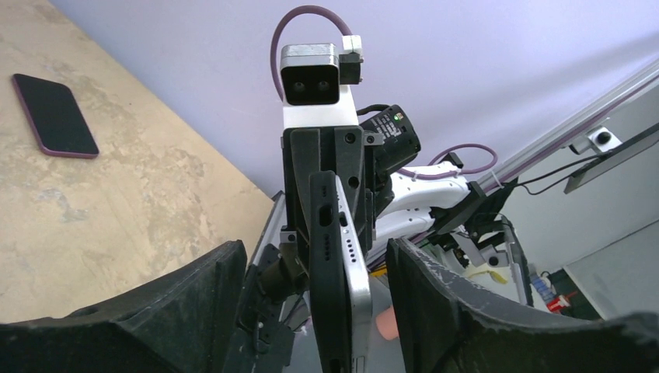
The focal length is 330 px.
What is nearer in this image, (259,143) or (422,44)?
(422,44)

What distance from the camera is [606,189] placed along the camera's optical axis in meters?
2.46

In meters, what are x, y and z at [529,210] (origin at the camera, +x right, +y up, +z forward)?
(1.495, -0.156, 2.542)

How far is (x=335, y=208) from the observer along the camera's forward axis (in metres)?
0.13

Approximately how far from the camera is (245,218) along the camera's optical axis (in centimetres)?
68.1

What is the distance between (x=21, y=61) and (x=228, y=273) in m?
0.61

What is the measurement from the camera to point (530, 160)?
727 millimetres

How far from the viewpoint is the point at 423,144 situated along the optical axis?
0.75 meters

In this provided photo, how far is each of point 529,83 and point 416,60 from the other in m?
0.24

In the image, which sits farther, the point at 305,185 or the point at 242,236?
the point at 242,236

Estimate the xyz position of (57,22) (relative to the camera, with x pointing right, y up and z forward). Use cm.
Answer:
(-50.9, 30.8, 60.8)

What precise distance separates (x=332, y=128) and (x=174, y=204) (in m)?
0.42

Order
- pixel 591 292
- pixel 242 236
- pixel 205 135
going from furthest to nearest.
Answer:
pixel 591 292 → pixel 205 135 → pixel 242 236

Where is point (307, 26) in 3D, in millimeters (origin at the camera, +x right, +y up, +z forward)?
(-53, 316, 643)

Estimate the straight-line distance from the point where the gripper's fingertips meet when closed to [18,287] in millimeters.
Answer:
372

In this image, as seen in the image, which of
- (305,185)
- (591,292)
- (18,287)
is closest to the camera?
(305,185)

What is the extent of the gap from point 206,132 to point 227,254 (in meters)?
0.71

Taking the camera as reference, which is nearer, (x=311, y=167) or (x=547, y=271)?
(x=311, y=167)

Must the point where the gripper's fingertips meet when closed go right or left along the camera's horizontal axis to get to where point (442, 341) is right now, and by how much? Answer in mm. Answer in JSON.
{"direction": "right", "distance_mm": 33}

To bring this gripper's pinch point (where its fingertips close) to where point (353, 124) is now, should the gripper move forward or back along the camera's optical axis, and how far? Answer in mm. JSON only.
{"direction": "forward", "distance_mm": 99}

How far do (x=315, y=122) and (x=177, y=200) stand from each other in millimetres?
414

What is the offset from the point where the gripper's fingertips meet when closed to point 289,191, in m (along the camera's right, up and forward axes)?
(-0.027, 0.024, 0.111)

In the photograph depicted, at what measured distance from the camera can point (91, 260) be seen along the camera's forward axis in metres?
0.40

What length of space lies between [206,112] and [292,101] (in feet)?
1.84

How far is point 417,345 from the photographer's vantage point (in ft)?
0.33

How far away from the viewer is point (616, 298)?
2570mm

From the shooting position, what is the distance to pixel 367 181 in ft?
0.89
